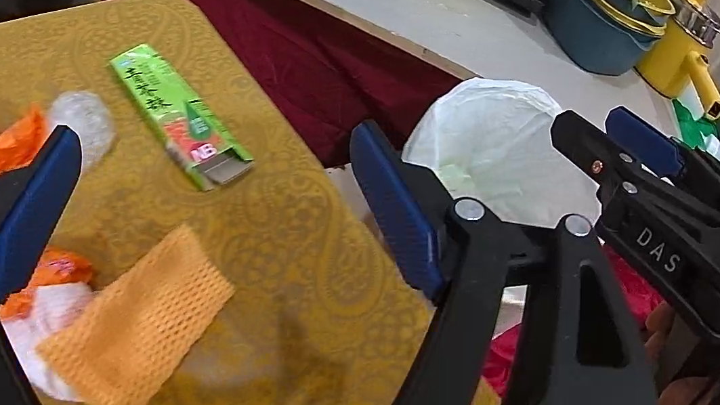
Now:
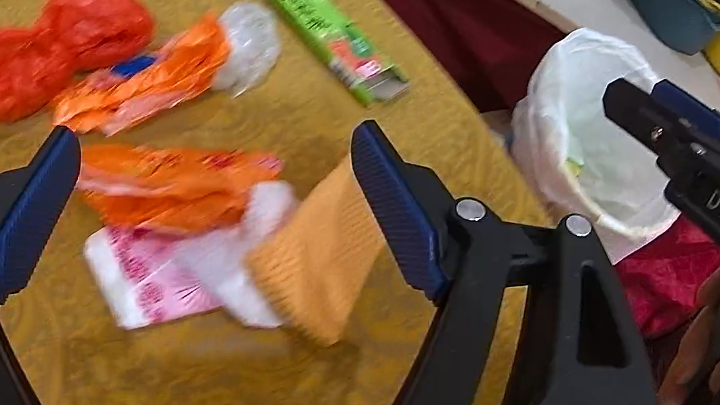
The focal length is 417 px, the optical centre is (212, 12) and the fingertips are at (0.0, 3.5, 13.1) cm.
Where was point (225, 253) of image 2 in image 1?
[26, 342]
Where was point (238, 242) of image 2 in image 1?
[31, 335]
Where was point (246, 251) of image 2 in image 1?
[37, 343]
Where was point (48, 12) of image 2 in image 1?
out of view
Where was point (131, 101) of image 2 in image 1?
out of view
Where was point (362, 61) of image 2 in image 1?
[198, 143]
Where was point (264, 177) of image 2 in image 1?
[49, 280]
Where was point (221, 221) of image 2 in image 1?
[16, 316]
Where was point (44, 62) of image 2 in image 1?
out of view
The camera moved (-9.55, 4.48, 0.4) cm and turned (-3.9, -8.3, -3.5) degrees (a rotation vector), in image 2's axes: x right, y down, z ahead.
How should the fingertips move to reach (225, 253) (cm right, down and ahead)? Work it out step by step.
Match in image 1: (26, 342)
Lens distortion: too large to triangulate
Estimated depth ≈ 18.2 cm
Right of the camera ≈ 0.6 cm
Down from the camera ≈ 12.0 cm
Offset = (right, down, depth) - fingertips = (0.6, 12.0, 18.2) - (0.0, 3.5, 13.1) = (0.6, 8.5, 5.1) cm
Would the fingertips close on that exact spot? no
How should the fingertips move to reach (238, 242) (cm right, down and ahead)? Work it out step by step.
Match in image 1: (31, 335)
Lens distortion: too large to triangulate
Estimated depth ≈ 18.5 cm
Right of the camera ≈ 1.3 cm
Down from the camera ≈ 11.5 cm
Offset = (right, down, depth) - fingertips = (1.3, 11.5, 18.5) - (0.0, 3.5, 13.1) = (1.3, 8.0, 5.4) cm
Would the fingertips close on that exact spot? no
